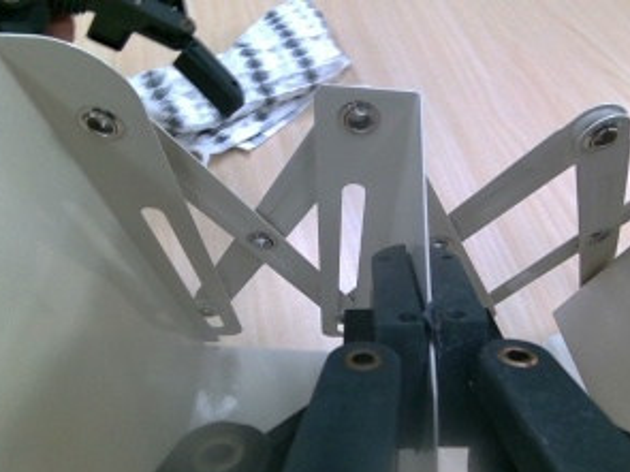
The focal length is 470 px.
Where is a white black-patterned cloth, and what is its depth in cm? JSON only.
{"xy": [282, 58], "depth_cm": 34.0}
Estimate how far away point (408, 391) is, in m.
0.079
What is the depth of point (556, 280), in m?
0.296
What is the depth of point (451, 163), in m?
0.340
